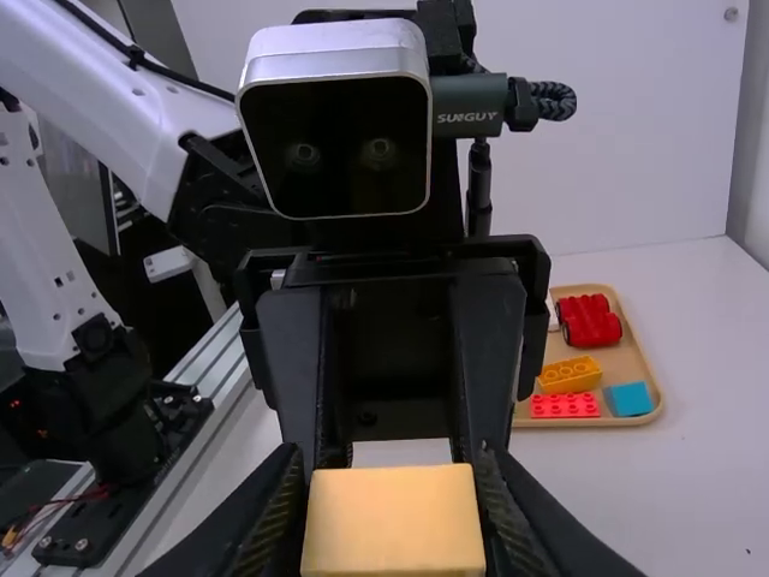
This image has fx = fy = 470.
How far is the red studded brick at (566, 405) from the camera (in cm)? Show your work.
Physical size: about 6.3 cm
Edge pixels: (530, 405), (597, 405)
Apparent size = 597 - 530 = 67 px
Distance = focal length * physical size / apparent size = 470 * 6.3 / 67 = 44.2 cm
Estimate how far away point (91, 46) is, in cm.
23.6
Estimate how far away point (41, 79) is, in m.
0.240
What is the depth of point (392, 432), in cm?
16.6
